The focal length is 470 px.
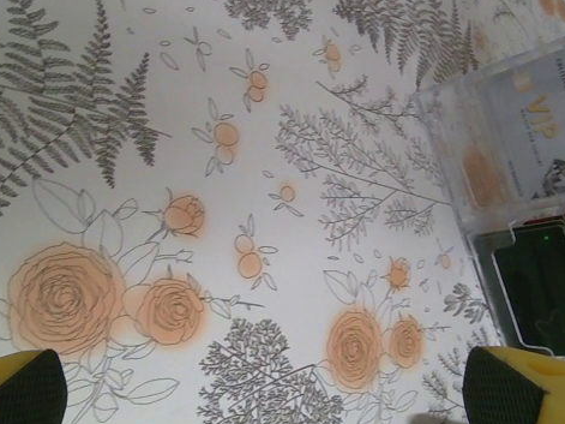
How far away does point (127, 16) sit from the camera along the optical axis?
19.3cm

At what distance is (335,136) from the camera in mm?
262

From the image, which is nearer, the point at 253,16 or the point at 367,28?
the point at 253,16

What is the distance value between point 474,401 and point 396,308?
183mm

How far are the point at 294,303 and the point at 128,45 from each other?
0.14 m

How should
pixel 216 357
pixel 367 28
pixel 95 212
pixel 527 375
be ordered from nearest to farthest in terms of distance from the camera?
pixel 527 375 < pixel 95 212 < pixel 216 357 < pixel 367 28

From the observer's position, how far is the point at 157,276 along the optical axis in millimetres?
186

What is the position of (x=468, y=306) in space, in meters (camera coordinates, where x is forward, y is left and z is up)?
(0.316, -0.122, -0.062)

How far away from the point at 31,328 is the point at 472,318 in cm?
26.7

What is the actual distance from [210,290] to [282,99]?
10.5cm

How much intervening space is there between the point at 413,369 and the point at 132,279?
174 mm

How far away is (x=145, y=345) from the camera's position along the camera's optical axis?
179mm

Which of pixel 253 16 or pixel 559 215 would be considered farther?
pixel 559 215

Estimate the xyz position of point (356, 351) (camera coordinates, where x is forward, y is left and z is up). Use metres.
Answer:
(0.248, -0.039, -0.073)

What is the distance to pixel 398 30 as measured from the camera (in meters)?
0.32

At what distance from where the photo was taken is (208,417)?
0.19 metres

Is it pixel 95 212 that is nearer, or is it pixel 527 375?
pixel 527 375

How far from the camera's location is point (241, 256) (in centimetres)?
21.2

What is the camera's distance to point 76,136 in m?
0.17

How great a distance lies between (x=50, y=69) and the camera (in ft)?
0.56

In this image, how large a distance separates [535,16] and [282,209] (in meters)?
0.39

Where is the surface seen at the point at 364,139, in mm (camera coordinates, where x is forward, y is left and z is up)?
(276, -47, 42)

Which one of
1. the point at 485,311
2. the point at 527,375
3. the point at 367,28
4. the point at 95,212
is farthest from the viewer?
the point at 485,311
